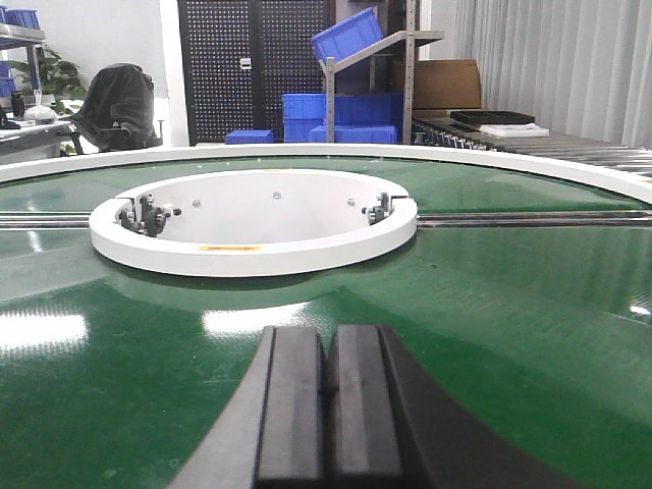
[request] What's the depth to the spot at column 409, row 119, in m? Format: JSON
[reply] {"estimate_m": 2.563}
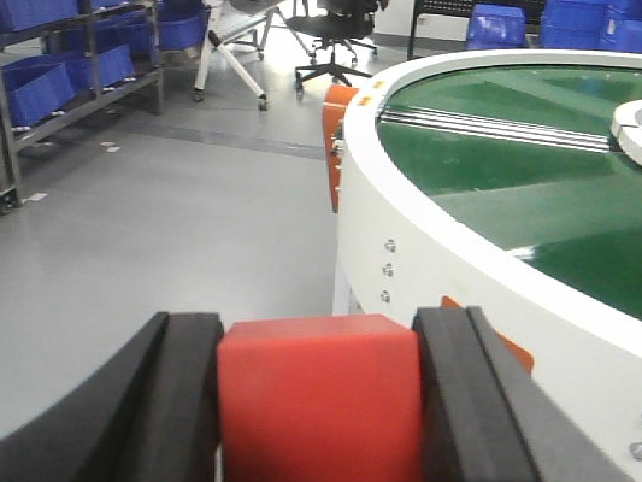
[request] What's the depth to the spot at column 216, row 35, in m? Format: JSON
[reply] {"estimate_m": 3.658}
